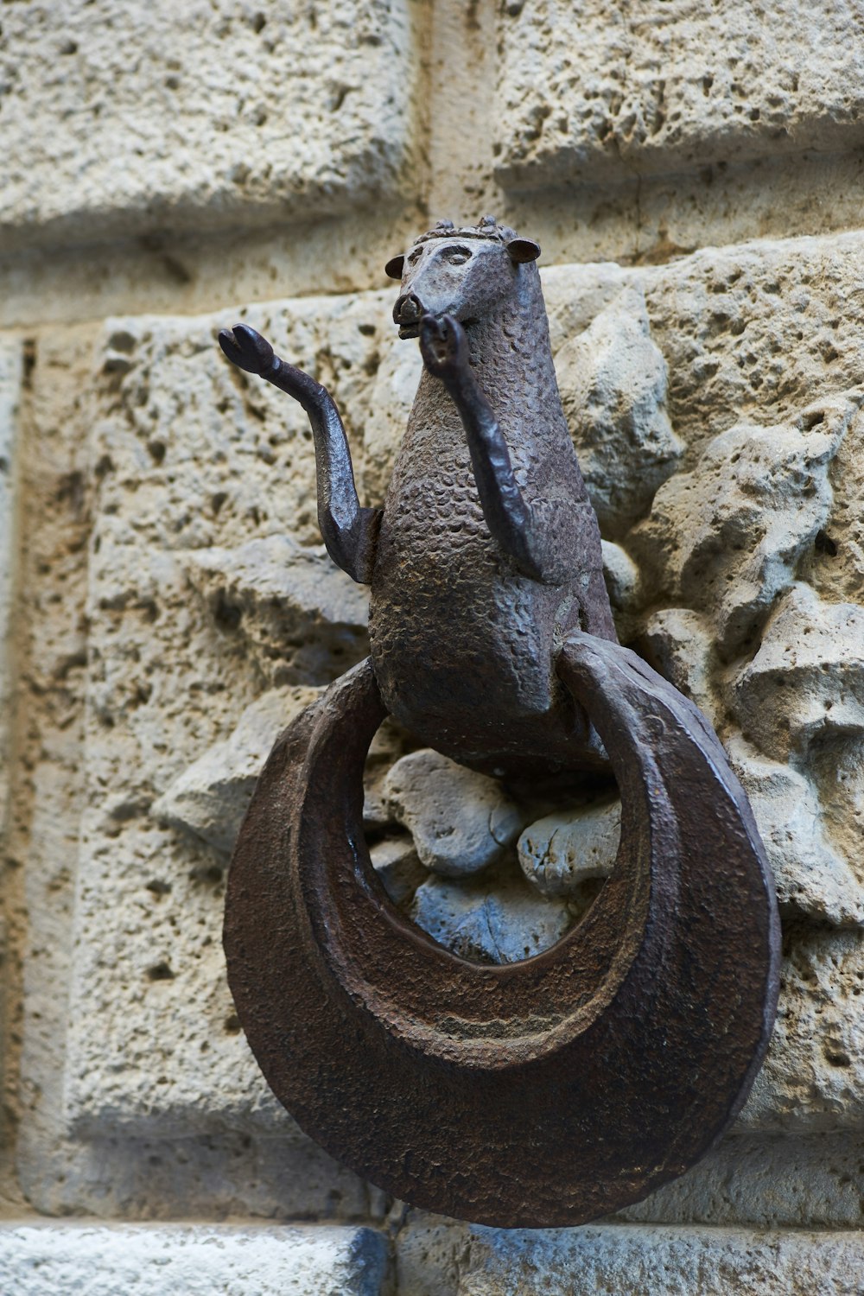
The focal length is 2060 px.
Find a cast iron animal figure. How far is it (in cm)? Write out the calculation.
Position in the image: (492, 702)
Opposite edges: (438, 227), (539, 1222)
Size in pixels = sqrt((539 - 438)^2 + (1222 - 227)^2) = 1000 px
Real size: about 37.0 cm
Depth = focal length * real size / size in pixels = 2060 * 37.0 / 1000 = 76.2 cm
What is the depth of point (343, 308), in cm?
93.6
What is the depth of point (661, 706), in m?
0.742
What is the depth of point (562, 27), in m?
0.918
